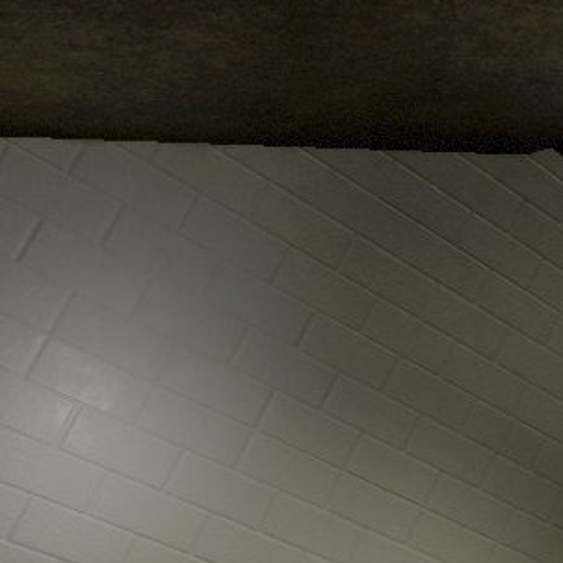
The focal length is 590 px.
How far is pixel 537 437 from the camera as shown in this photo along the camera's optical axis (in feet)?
8.28

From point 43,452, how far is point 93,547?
0.38 meters

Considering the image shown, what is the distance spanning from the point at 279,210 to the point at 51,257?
2.64ft

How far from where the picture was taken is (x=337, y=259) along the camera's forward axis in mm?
2273

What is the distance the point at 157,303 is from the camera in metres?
2.12

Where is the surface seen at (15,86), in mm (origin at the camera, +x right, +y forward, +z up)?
(-612, 1417, 452)

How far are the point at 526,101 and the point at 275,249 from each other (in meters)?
1.00

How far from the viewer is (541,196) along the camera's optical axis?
2488 mm

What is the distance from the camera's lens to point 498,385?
247 centimetres

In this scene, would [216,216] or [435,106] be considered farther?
[216,216]

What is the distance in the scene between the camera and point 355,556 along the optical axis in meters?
2.33

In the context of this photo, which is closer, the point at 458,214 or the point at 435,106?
the point at 435,106

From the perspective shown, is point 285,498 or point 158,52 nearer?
point 158,52

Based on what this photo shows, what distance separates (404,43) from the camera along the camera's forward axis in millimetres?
1145

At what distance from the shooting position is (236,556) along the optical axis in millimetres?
2216

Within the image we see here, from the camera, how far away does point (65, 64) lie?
1.26 meters

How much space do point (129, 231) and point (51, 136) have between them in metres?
0.39

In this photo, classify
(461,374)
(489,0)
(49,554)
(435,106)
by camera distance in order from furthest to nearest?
(461,374) → (49,554) → (435,106) → (489,0)

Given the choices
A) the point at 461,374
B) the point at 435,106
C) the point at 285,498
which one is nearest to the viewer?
the point at 435,106

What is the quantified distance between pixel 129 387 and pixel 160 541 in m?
0.57

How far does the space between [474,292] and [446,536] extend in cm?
102

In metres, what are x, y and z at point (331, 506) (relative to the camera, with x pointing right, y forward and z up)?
(0.20, 2.30, -0.88)

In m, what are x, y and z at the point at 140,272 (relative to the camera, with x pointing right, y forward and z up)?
(-0.48, 2.10, 0.03)
